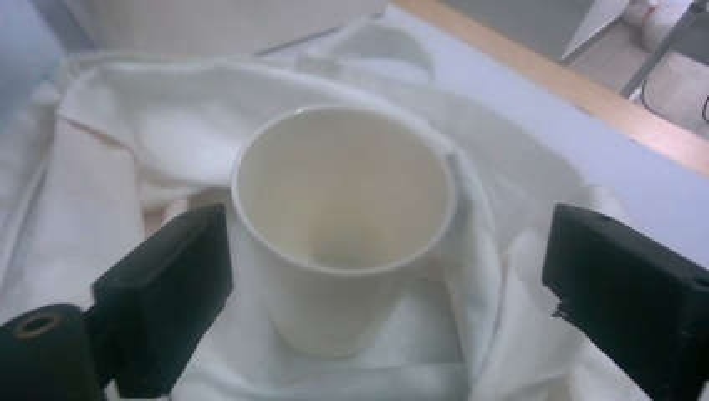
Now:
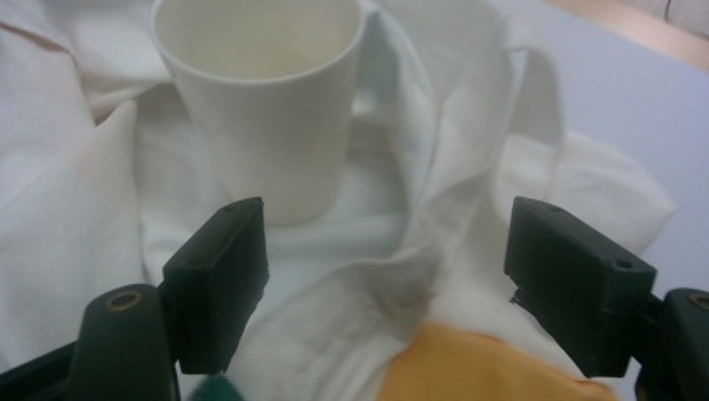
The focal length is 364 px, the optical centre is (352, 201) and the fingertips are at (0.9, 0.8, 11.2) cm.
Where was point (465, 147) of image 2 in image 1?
[533, 309]
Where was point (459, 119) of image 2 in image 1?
[526, 275]
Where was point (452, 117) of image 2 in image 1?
[519, 272]
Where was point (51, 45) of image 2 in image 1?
[114, 142]
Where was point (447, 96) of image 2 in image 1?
[513, 239]
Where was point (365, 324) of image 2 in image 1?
out of view
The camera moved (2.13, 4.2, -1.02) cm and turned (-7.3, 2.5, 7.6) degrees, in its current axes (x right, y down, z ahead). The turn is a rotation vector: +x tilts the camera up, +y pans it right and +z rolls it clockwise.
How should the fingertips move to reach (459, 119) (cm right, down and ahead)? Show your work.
Same point in image 1: (526, 275)
Lens distortion: small
With the camera's turn undone = (526, 275) rotated by (7.3, -2.5, -7.6) degrees = (510, 205)
Parallax in y = 205 - 119 = 86 px
Pixels from centre = 205 - 201 = 4 px
Depth = (focal length × move down - pixels from centre × move ahead) / parallax = (364 × 4.2 - 4 × (-1.02)) / 86 = (1528.8 - (-4.08)) / 86 = 1532.88 / 86 = 17.8 cm
Right of the camera = (x - centre x) × depth / focal length = (459 - 352) × 17.8 / 364 = 5.2 cm
Down from the camera = (y - centre y) × depth / focal length = (119 - 201) × 17.8 / 364 = -4.0 cm
From the fingertips = (right, down, depth) - fingertips = (5.2, -4.0, 17.8) - (0.9, 0.8, 11.2) = (4.3, -4.8, 6.6) cm
Between the fingers? no
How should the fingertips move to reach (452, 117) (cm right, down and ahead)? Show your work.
Same point in image 1: (519, 272)
Lens distortion: small
With the camera's turn undone = (519, 272) rotated by (7.3, -2.5, -7.6) degrees = (503, 203)
Parallax in y = 203 - 117 = 86 px
Pixels from centre = 203 - 201 = 2 px
Depth = (focal length × move down - pixels from centre × move ahead) / parallax = (364 × 4.2 - 2 × (-1.02)) / 86 = (1528.8 - (-2.04)) / 86 = 1530.84 / 86 = 17.8 cm
Right of the camera = (x - centre x) × depth / focal length = (452 - 352) × 17.8 / 364 = 4.9 cm
Down from the camera = (y - centre y) × depth / focal length = (117 - 201) × 17.8 / 364 = -4.1 cm
From the fingertips = (right, down, depth) - fingertips = (4.9, -4.1, 17.8) - (0.9, 0.8, 11.2) = (4.0, -4.9, 6.6) cm
Between the fingers? no
